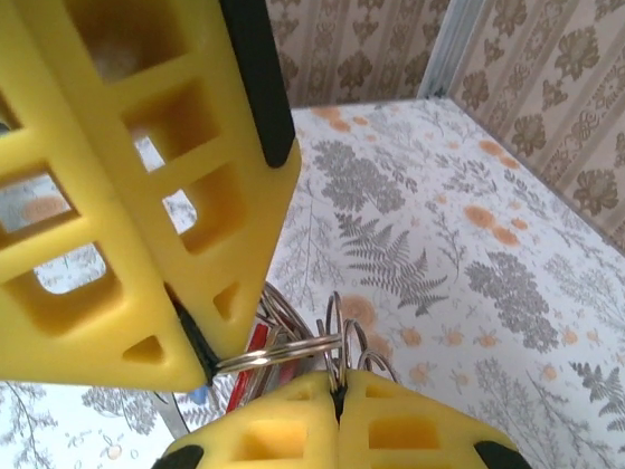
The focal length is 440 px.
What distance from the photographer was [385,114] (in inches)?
27.38

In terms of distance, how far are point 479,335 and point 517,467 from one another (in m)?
0.40

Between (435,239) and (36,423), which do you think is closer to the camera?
(36,423)

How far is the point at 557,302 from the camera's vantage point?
0.47 metres

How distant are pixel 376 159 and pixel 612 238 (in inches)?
13.85

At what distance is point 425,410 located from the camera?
0.07 metres

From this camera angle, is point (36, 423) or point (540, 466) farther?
point (540, 466)

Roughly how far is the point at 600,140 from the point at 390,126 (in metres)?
0.29

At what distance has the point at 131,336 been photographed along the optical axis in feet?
0.19

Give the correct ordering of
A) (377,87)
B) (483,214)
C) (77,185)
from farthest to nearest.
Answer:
(377,87) → (483,214) → (77,185)

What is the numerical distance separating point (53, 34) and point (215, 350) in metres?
0.05

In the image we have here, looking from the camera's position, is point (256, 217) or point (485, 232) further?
point (485, 232)

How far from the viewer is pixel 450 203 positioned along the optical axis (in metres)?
0.56

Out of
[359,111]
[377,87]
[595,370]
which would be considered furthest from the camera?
[377,87]

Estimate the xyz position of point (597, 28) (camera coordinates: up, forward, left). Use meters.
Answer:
(0.276, 0.557, -0.381)

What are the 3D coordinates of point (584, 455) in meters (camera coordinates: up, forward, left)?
(-0.185, 0.355, -0.228)

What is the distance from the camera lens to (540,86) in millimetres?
650

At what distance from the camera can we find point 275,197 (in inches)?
2.57

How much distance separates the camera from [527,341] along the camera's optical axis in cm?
42.8

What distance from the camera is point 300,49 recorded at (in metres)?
0.69

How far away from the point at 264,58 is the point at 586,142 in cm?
68.5

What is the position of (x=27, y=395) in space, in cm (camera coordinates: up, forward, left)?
(-11.8, 32.7, 20.8)

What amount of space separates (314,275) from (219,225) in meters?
0.38
